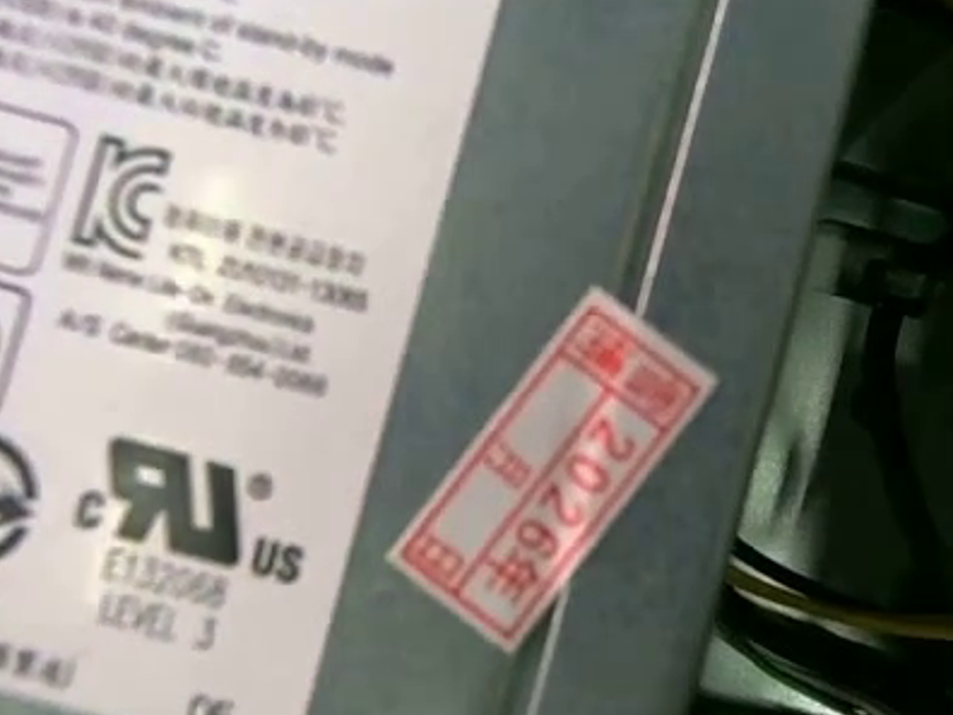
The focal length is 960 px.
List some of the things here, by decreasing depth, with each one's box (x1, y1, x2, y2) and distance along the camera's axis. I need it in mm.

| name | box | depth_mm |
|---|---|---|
| black cable | [862, 301, 946, 580] | 194 |
| black cable | [734, 537, 874, 609] | 158 |

